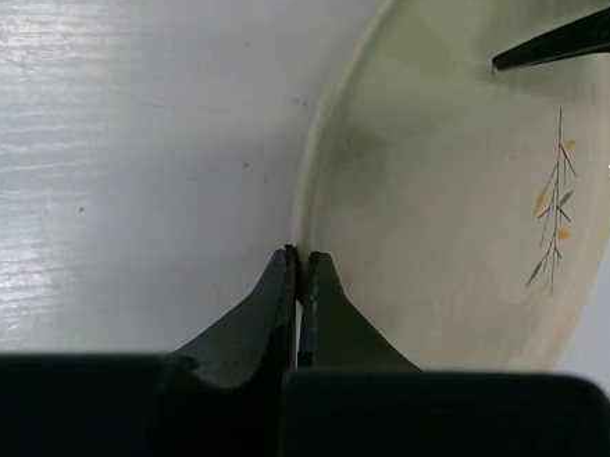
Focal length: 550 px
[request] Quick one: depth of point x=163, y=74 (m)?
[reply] Estimated at 0.206 m.
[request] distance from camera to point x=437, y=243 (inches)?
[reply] Roughly 7.5 in from the viewpoint.
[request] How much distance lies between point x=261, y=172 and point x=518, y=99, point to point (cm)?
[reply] Roughly 10.6 cm.
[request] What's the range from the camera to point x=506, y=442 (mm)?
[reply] 31 mm from the camera.
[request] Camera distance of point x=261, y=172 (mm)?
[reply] Around 225 mm.
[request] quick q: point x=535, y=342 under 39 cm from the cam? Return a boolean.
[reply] true
